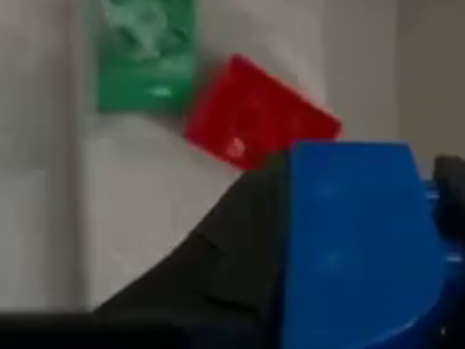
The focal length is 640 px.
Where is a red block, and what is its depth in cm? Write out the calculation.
Pixel: (249, 113)
Opposite edges: (235, 164), (287, 85)
Span in pixels = √((287 − 235)² + (164 − 85)²) = 95 px
Physical span ≈ 3.3 cm
Distance from the camera = focal length × physical span / span in pixels = 640 × 3.3 / 95 = 22.2 cm
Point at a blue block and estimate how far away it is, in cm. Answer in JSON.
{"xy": [353, 265], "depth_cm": 7.3}
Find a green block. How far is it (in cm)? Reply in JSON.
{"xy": [146, 36], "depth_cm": 21.2}
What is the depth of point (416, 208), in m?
0.085
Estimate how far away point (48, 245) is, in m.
0.212
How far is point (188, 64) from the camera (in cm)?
21.9
